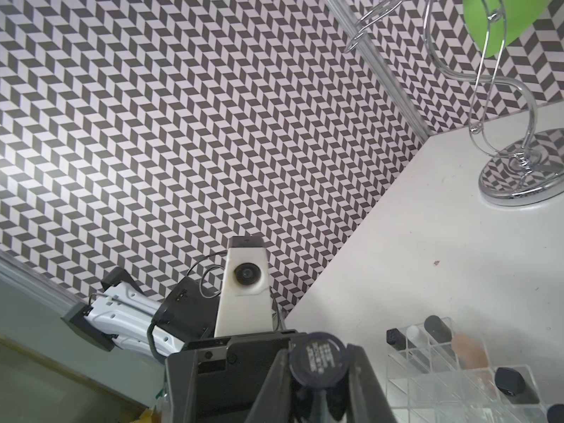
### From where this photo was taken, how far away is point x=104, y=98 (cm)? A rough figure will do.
About 58 cm from the camera.

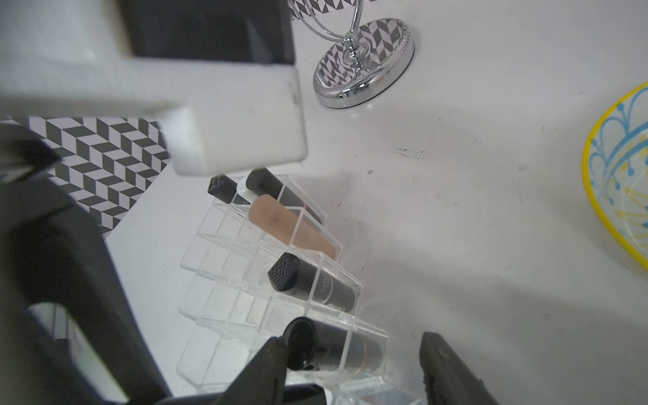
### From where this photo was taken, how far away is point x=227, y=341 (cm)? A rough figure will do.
About 21 cm from the camera.

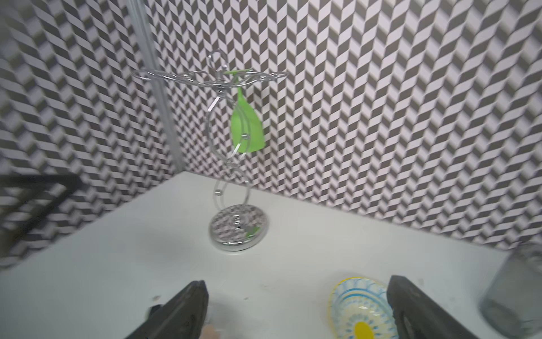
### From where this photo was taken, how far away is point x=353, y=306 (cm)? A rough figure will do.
About 32 cm from the camera.

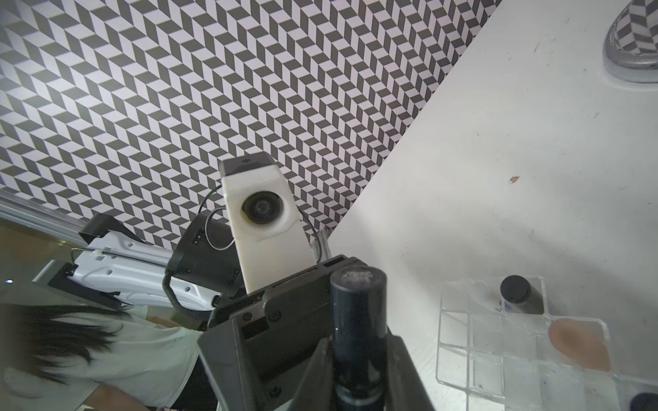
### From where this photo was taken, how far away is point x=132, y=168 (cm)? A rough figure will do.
About 48 cm from the camera.

